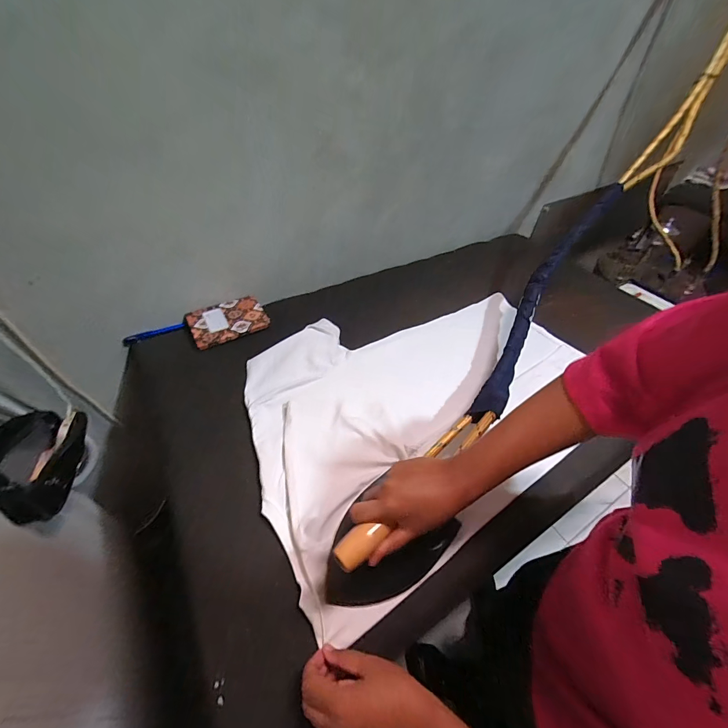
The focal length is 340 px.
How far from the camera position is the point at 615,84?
2.932 feet

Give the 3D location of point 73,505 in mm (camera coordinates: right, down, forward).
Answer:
(-651, 318, 756)

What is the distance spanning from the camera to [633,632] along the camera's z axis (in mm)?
238

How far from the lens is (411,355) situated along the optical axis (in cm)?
73.3

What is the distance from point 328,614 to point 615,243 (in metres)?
1.622

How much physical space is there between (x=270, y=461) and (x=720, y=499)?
1.604 feet

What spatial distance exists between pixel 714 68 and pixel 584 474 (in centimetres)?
84.2

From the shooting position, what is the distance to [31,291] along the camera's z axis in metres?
0.587

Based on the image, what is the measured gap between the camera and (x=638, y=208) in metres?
1.334

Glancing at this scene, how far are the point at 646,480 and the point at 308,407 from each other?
455mm

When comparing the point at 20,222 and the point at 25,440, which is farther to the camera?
the point at 25,440

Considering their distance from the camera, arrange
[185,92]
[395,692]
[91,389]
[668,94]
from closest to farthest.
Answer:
[395,692], [185,92], [91,389], [668,94]

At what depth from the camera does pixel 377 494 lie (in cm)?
38.4

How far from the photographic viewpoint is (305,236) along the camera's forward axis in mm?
879

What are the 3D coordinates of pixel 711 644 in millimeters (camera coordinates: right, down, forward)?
(188, 152, 183)

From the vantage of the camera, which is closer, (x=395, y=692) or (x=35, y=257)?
(x=395, y=692)

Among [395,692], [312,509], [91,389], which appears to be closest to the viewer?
[395,692]

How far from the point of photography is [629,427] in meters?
0.344

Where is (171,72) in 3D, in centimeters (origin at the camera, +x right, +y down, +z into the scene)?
(-29.0, -43.9, 50.8)

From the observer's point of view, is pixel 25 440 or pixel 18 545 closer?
pixel 18 545

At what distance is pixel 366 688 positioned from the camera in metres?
0.329

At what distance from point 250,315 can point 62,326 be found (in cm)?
33.7

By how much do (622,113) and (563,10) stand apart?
51.3 cm
